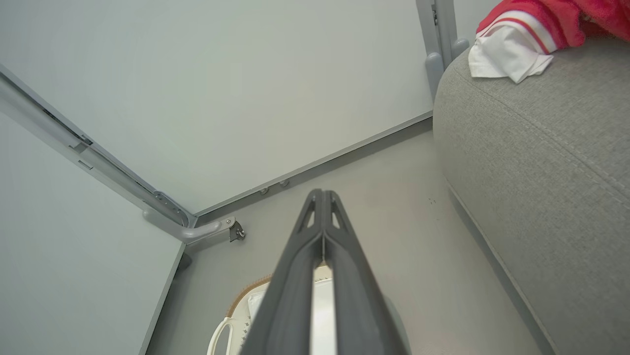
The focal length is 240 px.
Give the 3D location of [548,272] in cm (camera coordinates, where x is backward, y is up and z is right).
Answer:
(-22.7, -7.7, 22.8)

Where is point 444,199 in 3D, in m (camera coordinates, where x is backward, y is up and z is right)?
(-0.608, -0.011, 0.323)

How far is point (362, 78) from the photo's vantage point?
2.156 feet

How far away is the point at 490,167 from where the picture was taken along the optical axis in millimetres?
288

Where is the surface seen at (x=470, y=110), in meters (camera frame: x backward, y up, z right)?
(-0.317, 0.112, 0.205)

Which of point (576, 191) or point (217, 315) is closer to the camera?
point (576, 191)

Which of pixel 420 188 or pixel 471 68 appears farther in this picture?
pixel 420 188

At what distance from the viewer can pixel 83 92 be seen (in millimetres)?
640

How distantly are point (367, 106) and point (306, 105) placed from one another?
0.18 metres

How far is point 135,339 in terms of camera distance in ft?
2.06

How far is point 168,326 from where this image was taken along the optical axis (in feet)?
2.54

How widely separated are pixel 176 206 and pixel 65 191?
0.38m

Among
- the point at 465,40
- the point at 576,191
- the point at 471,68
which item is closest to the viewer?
the point at 576,191

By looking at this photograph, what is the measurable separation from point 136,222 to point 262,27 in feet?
2.26

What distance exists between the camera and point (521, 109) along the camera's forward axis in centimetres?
24.8

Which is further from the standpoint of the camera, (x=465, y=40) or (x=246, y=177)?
(x=246, y=177)

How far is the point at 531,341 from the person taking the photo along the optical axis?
0.37 metres

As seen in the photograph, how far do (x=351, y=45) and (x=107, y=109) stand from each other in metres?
0.72

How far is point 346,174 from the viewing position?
85.1cm

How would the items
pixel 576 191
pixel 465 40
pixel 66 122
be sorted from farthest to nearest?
pixel 66 122 → pixel 465 40 → pixel 576 191

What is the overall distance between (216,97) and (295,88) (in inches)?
8.94

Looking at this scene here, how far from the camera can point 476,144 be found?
308 mm

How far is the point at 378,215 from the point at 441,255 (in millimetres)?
195
